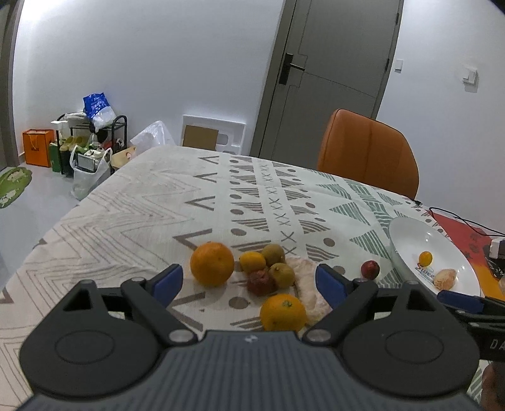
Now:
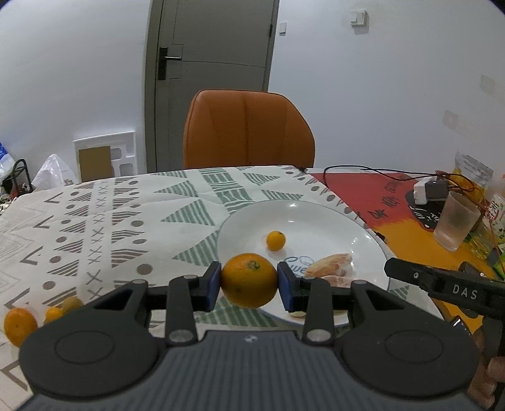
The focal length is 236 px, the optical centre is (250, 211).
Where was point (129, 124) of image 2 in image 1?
[242, 116]
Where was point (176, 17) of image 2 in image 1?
[304, 28]
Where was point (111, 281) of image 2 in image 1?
[304, 244]
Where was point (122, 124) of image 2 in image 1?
[235, 114]
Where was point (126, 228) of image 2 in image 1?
[303, 206]
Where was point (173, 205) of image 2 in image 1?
[335, 200]
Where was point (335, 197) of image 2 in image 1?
[442, 231]
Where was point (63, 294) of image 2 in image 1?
[256, 244]
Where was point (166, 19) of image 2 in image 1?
[294, 28]
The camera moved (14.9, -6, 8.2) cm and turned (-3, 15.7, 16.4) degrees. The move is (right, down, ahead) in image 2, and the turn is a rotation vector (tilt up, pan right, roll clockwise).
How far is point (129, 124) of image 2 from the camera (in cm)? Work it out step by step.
Same point in image 1: (242, 116)
Lens distortion: too large to triangulate
Estimated depth ≈ 137.0 cm
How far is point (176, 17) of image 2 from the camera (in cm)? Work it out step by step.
Same point in image 1: (304, 28)
Lens distortion: too large to triangulate
Estimated depth ≈ 108.4 cm
